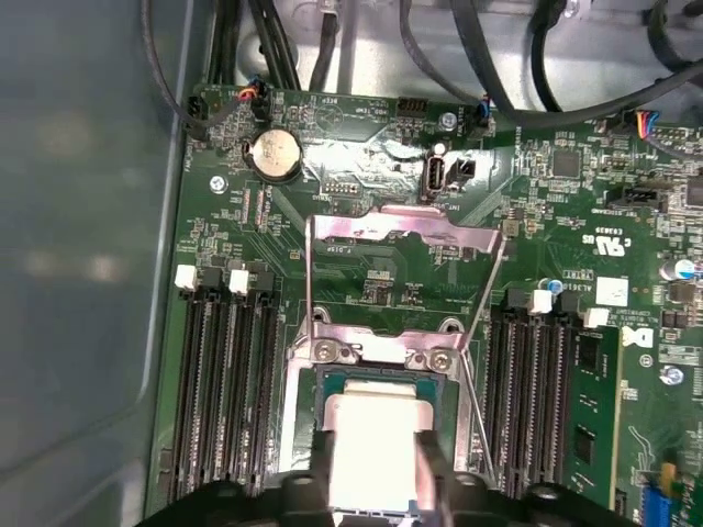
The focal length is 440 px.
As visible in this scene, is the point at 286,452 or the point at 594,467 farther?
the point at 286,452

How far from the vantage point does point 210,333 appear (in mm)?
176

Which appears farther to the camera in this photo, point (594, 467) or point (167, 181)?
point (167, 181)

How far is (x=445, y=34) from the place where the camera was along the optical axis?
0.203 metres

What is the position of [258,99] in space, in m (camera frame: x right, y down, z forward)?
(-0.036, -0.067, 0.171)

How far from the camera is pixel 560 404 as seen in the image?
0.571 ft

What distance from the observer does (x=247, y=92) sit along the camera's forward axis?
16.5cm

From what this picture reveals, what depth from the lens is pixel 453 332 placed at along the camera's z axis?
18.0 centimetres

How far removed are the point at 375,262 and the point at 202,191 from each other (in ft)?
0.259

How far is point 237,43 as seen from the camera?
0.674 ft

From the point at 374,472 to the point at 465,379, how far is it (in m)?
0.051

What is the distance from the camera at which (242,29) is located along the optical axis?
8.10 inches

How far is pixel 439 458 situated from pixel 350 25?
0.617 feet

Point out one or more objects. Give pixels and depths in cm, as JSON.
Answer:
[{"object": "processor socket", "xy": [378, 349], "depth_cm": 17.5}, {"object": "cpu", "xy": [374, 433], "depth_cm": 16.5}, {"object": "coin battery", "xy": [275, 155], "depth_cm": 17.9}]

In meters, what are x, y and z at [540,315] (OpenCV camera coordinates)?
(0.076, 0.018, 0.173)

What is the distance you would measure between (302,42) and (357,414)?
0.171 meters

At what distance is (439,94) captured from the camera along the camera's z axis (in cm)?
20.0

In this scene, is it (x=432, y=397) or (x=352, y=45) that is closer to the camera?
(x=432, y=397)
